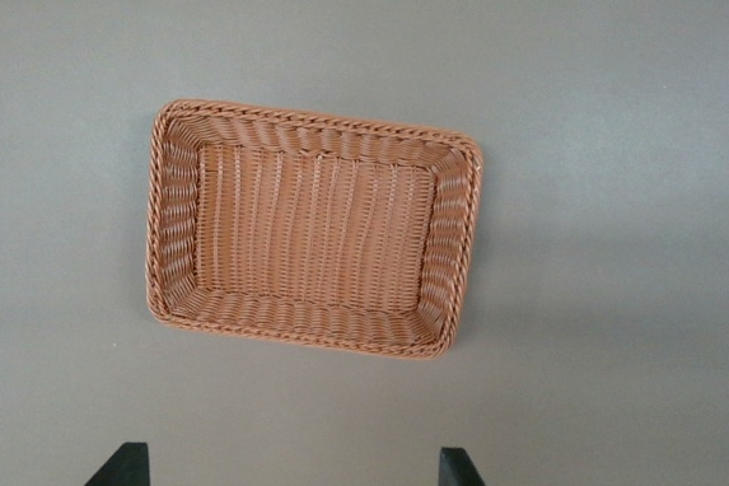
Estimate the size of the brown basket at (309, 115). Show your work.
Physical span ≈ 34.2 cm
Edges: (148, 208), (470, 249)
Span in pixels = √((470 − 148)² + (249 − 208)²) = 325 px
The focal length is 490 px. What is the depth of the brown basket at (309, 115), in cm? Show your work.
Depth = focal length × physical span ÷ span in pixels = 490 × 34.2 ÷ 325 = 51.6 cm
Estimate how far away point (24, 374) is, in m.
0.632
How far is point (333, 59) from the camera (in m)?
0.547
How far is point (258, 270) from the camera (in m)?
0.593
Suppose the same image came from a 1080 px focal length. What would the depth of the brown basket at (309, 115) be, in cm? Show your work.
Depth = focal length × physical span ÷ span in pixels = 1080 × 34.2 ÷ 325 = 113.6 cm
